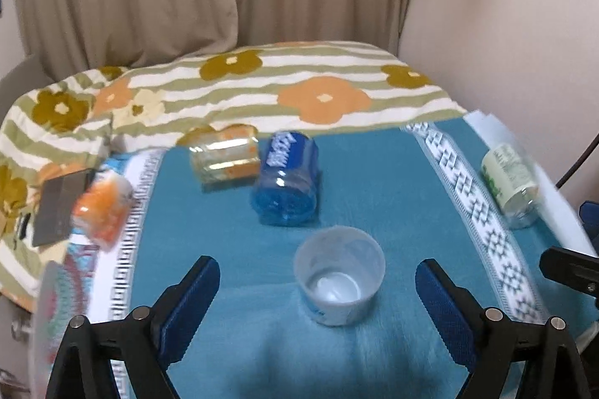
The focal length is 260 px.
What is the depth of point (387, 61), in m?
1.042
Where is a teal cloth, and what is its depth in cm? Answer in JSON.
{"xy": [363, 183], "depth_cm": 31.8}
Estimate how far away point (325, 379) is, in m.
0.173
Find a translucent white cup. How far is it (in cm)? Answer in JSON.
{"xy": [340, 276], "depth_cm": 23.1}
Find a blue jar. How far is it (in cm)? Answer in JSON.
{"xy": [287, 183], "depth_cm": 23.6}
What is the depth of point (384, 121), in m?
0.719
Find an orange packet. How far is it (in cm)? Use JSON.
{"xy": [105, 209], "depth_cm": 22.2}
